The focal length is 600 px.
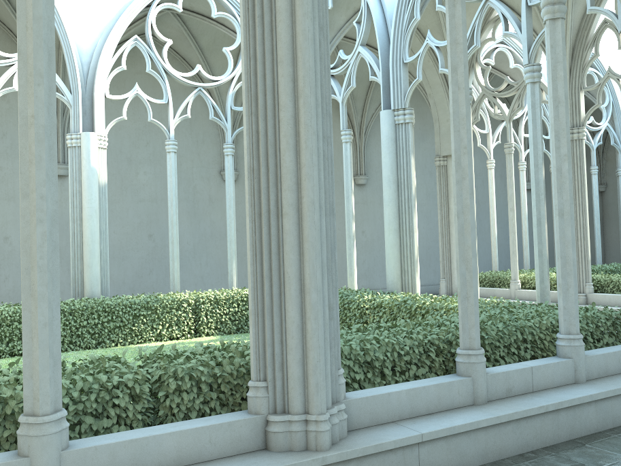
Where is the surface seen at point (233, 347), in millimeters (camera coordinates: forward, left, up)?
(4615, 587, -878)

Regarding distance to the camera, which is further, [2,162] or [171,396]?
[2,162]

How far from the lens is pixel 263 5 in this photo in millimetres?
4170

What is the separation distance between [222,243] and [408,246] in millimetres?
8271

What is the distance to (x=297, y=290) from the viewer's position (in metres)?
4.07

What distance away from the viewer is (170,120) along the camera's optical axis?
12540mm

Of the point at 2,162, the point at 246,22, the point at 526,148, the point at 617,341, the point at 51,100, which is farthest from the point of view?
the point at 526,148

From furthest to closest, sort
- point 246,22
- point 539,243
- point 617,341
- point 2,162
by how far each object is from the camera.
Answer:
point 2,162 → point 539,243 → point 617,341 → point 246,22

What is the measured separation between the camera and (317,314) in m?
4.04

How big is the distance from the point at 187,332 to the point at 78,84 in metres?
5.19

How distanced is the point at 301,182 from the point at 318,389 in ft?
4.56

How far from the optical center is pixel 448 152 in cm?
1583

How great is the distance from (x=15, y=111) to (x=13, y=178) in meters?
1.67

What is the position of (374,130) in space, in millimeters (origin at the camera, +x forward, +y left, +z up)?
(20271, -2152, 3434)

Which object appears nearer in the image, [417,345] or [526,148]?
[417,345]

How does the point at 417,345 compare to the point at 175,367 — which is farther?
the point at 417,345

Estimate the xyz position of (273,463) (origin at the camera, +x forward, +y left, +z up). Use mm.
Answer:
(3779, 229, -1441)

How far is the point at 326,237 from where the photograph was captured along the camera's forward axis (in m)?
4.29

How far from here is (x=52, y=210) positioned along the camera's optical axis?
352cm

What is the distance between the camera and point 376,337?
5.17 metres

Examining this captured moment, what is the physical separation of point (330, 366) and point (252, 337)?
24.2 inches

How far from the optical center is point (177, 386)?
13.8 feet

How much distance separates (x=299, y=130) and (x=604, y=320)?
441 cm
